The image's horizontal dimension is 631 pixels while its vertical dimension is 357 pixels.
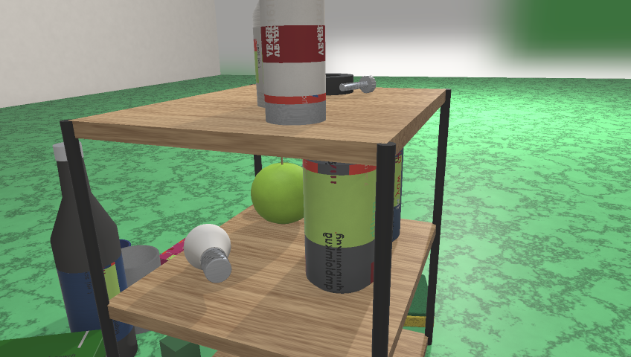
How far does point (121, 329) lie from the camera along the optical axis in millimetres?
573

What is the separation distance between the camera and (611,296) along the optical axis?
717 mm

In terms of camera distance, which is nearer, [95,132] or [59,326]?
[95,132]

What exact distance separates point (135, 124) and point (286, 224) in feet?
0.908

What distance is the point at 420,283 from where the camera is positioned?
0.717m

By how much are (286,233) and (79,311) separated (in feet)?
0.900

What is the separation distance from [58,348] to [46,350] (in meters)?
0.013

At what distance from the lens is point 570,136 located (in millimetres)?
1845

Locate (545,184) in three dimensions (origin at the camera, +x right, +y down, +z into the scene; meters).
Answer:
(0.670, 0.016, 1.263)

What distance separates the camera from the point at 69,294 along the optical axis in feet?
1.756

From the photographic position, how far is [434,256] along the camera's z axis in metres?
0.569

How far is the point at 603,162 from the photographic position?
4.802 ft

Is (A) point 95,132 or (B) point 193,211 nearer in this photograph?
(A) point 95,132

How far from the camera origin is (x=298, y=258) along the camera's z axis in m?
0.477

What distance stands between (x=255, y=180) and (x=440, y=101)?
9.47 inches

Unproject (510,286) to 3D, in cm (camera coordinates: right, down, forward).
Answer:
(33.7, 18.7, 75.1)

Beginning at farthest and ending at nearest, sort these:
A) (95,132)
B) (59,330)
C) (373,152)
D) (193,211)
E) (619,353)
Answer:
(193,211) → (59,330) → (619,353) → (95,132) → (373,152)

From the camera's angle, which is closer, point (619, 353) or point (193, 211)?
point (619, 353)

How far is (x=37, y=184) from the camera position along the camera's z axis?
135.3 centimetres

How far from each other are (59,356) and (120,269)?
116 mm

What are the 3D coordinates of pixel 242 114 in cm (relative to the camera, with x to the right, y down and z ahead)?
(-6.0, -5.3, 35.9)

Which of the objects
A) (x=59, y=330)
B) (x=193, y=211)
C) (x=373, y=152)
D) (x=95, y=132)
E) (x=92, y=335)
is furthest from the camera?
(x=193, y=211)

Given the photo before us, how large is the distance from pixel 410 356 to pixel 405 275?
7.59 inches
